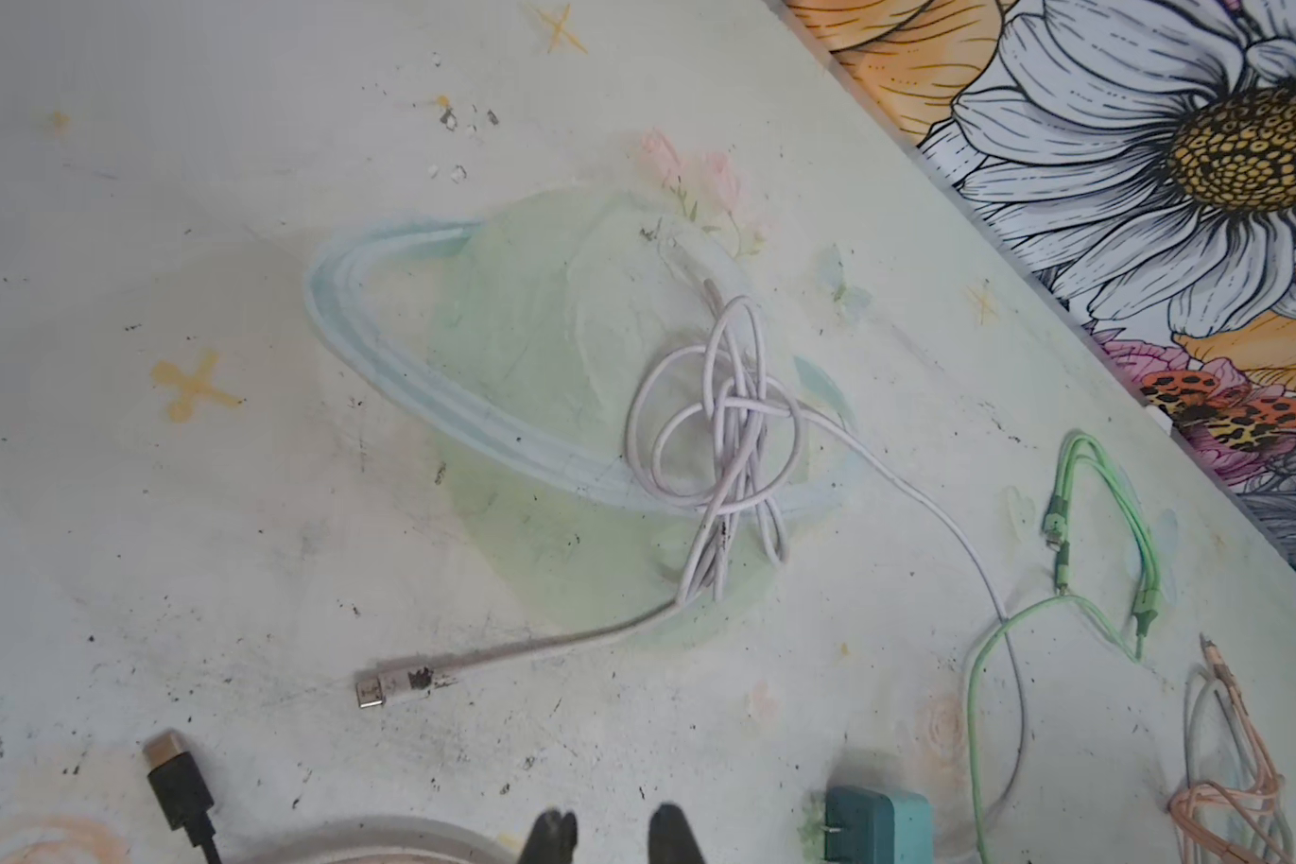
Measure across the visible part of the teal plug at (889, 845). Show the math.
Actual size ≈ 5.0 cm
Opposite edges: (824, 845), (932, 845)
Size in pixels = 932 - 824 = 108 px
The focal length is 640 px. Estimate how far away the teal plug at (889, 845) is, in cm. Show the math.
Depth = focal length · actual size / size in pixels = 640 · 5.0 / 108 = 29.6 cm
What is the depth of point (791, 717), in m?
0.297
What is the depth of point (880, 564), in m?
0.345
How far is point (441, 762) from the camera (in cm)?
21.7
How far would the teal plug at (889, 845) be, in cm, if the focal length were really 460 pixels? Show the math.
Depth = focal length · actual size / size in pixels = 460 · 5.0 / 108 = 21.3 cm
